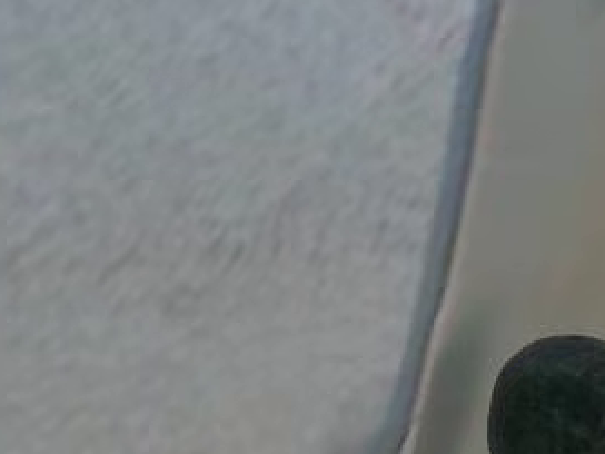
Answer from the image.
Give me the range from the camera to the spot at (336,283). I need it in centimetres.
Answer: 18.5 cm
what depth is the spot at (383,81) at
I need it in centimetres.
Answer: 17.7 cm
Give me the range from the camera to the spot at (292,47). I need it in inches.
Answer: 6.5 in
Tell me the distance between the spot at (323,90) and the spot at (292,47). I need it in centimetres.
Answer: 1.1 cm
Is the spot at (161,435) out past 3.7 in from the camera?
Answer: yes
